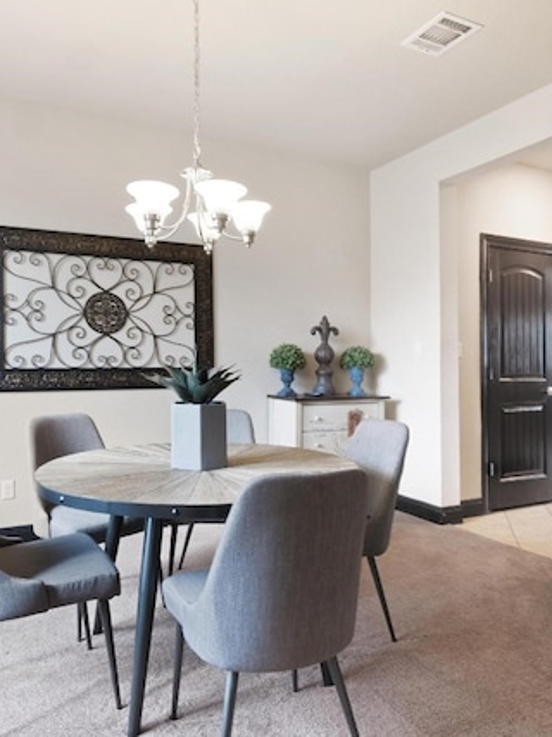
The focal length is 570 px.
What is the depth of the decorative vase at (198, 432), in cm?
203.5
